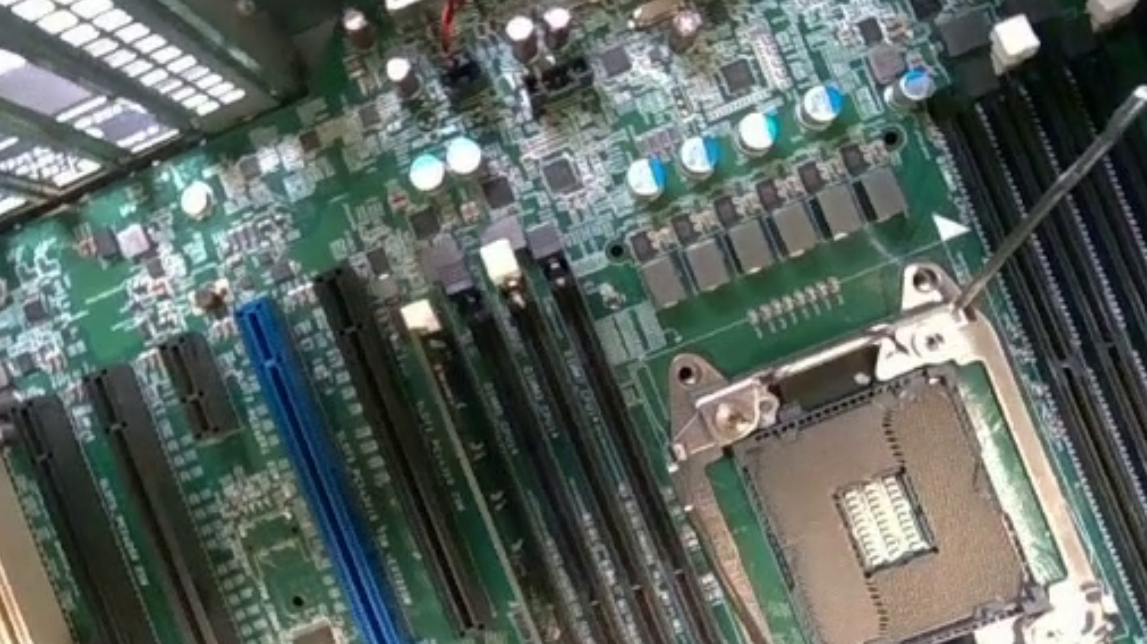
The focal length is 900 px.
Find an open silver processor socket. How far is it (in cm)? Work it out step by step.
Pixel: (880, 524)
Edge pixels: (730, 600), (1051, 464)
Size in the image = sqrt((1051 - 730)^2 + (600 - 464)^2) = 349 px
Physical size: about 7.8 cm
Depth = focal length * physical size / size in the image = 900 * 7.8 / 349 = 20.1 cm
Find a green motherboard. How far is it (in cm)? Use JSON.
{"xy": [633, 128], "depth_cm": 20.7}
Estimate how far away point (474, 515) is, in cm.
21.2
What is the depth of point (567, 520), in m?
0.205
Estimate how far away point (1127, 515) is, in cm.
19.3
